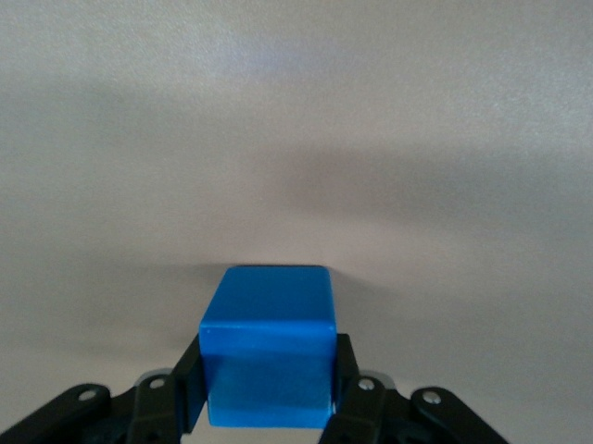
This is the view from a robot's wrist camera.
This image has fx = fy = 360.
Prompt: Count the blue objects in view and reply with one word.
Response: One

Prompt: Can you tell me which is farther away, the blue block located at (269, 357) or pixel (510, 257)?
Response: pixel (510, 257)

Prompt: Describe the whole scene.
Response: A robot gripper with two black fingers is holding a smooth blue block at the bottom of the view. Behind it is a plain, greyish-beige surface with soft shadows and no other objects on it.

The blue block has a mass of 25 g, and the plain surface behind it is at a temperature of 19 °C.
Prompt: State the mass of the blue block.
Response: 25 g

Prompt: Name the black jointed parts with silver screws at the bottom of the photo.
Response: Gripper fingers

